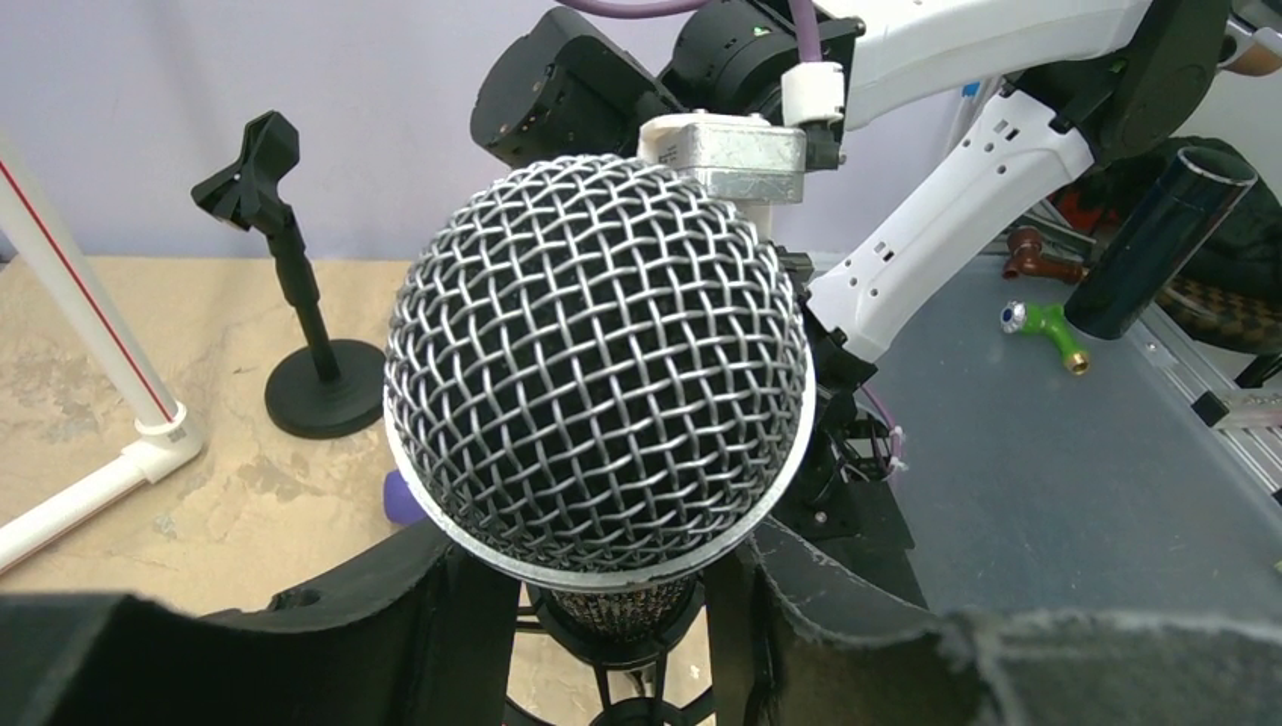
Operator: Measured side to side, is the grey grille at (599, 359) larger than 10 centimetres?
Robot: no
